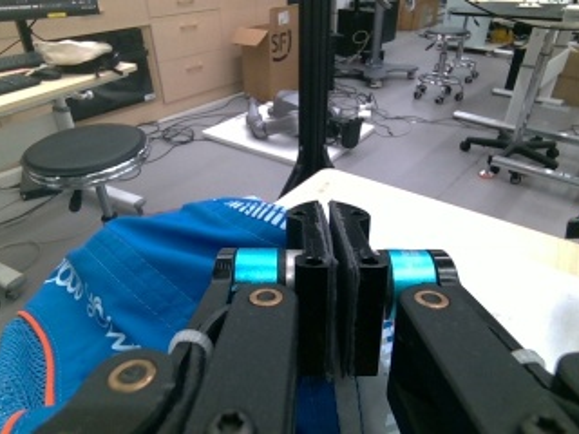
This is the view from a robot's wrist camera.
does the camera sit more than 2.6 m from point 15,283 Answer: no
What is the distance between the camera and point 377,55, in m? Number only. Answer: 3.61
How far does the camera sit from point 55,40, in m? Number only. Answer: 2.11
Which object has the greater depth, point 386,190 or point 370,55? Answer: point 370,55
